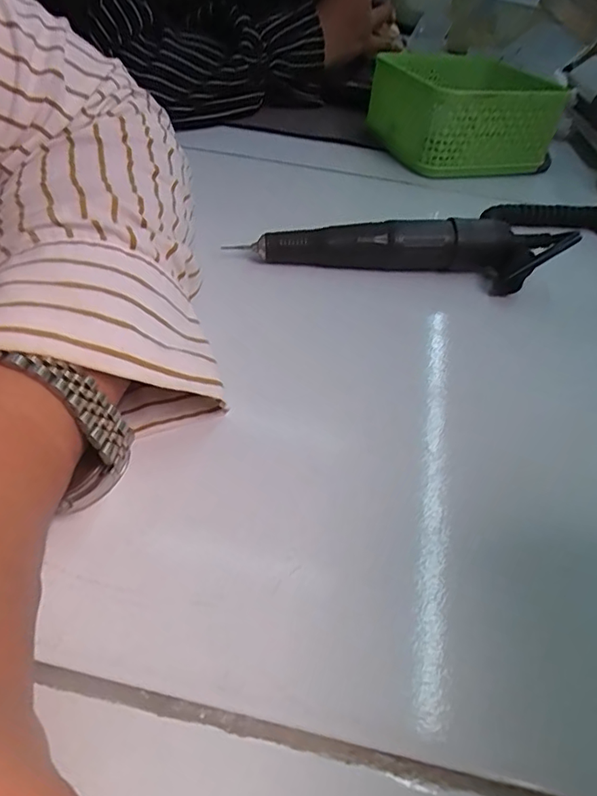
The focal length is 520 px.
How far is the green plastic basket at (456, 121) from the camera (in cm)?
48.1
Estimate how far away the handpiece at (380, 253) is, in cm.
30.1
